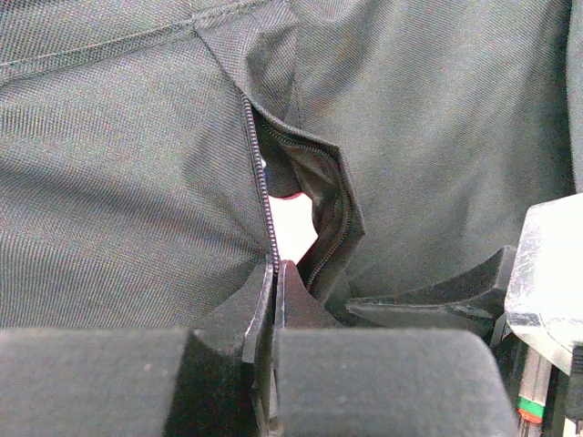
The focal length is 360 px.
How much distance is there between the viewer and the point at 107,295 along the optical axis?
13.0cm

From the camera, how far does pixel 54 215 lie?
11.8 cm

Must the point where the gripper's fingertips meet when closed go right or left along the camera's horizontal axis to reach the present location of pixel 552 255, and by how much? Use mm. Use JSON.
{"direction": "right", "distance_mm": 71}

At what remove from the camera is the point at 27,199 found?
0.376 feet

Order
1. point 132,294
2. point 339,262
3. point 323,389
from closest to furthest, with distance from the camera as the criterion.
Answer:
point 323,389
point 132,294
point 339,262

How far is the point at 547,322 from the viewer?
79mm

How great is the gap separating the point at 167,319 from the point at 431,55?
18.8 centimetres

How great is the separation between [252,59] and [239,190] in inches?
2.03

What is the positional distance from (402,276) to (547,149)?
0.400 ft

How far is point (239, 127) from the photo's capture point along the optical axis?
140 millimetres

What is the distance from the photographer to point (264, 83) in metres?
0.148

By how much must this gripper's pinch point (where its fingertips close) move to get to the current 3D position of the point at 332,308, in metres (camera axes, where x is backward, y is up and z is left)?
(-0.070, -0.033, -0.030)

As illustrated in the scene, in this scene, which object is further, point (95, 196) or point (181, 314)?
point (181, 314)

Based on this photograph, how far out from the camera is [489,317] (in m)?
0.155

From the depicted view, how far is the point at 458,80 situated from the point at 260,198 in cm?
14.0

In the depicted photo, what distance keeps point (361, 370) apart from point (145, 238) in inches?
4.62

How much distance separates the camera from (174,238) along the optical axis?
0.135 metres

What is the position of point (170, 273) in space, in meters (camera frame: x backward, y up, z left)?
(-0.137, -0.020, 0.048)

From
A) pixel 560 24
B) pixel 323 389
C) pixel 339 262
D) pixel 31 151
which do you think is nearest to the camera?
pixel 323 389

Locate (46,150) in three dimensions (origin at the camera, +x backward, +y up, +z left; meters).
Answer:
(-0.111, 0.023, 0.078)

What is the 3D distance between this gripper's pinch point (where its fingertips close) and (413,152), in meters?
0.108

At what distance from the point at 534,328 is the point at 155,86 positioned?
13.4 cm

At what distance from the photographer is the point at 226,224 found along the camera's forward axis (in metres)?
0.143

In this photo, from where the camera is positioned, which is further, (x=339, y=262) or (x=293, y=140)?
(x=339, y=262)

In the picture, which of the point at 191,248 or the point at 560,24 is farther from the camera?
the point at 560,24

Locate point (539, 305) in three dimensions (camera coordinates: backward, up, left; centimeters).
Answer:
(-8.2, -1.9, -5.7)

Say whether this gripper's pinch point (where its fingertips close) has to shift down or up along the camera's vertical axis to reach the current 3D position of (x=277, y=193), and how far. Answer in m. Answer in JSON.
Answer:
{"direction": "up", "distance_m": 0.032}
